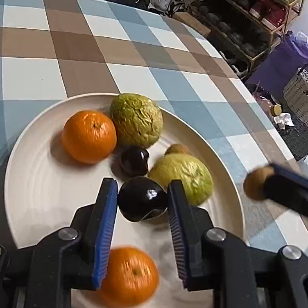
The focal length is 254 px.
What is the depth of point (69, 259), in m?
0.071
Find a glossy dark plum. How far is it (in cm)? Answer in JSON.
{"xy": [141, 205], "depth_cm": 13.3}
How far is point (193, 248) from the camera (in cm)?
7.5
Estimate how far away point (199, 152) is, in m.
0.290
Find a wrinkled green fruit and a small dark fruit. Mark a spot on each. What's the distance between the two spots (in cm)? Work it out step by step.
Wrinkled green fruit: pixel (136, 120), depth: about 23.6 cm
Small dark fruit: pixel (134, 162), depth: about 23.5 cm
Gap in the image plane: about 3.9 cm
Depth gap = 23.6 - 23.5 = 0.1 cm
Total distance = sqrt(gap in the image plane^2 + depth gap^2) = sqrt(3.9^2 + 0.1^2) = 3.9 cm
